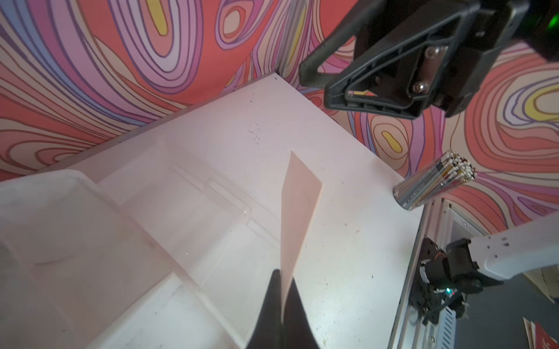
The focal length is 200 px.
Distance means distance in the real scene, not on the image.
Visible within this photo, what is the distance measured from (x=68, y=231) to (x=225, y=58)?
563 mm

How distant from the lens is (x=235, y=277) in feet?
1.25

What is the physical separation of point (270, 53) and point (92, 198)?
0.73m

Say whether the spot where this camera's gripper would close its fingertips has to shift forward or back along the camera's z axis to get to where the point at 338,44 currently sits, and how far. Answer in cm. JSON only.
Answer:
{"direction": "forward", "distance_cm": 4.9}

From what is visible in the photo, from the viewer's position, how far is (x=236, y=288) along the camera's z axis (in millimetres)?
371

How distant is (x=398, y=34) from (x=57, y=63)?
1.628 ft

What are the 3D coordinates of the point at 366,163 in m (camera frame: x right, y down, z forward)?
(0.294, -0.026, 0.667)

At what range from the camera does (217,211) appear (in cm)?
43.4

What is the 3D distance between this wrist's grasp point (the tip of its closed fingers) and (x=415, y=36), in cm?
15.3

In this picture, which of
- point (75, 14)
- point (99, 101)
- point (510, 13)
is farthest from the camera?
point (99, 101)

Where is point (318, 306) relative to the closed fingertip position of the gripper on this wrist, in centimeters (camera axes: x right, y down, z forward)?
(7.8, 20.7, 30.2)

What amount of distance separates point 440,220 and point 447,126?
0.913 ft

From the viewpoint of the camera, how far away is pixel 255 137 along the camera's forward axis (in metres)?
0.58

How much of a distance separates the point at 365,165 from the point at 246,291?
0.51 metres

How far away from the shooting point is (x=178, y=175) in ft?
1.48

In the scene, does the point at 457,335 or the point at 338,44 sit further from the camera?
the point at 457,335

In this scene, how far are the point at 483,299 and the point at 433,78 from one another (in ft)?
2.27

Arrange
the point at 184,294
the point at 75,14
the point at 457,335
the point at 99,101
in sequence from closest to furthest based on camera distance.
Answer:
the point at 184,294 < the point at 75,14 < the point at 99,101 < the point at 457,335

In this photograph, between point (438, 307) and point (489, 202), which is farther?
point (489, 202)

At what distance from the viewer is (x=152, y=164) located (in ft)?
1.46

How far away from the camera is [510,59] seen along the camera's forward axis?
1.454 feet

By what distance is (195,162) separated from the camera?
48.1 centimetres

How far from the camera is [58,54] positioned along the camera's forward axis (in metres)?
0.32

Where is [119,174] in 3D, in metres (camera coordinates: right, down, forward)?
(-0.341, 0.006, 0.414)

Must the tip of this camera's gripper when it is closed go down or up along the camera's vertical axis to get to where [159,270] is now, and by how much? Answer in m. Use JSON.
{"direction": "down", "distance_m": 0.031}

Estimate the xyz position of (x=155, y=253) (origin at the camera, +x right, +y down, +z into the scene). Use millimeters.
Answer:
(-113, 70, 176)

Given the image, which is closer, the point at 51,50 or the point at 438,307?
the point at 51,50
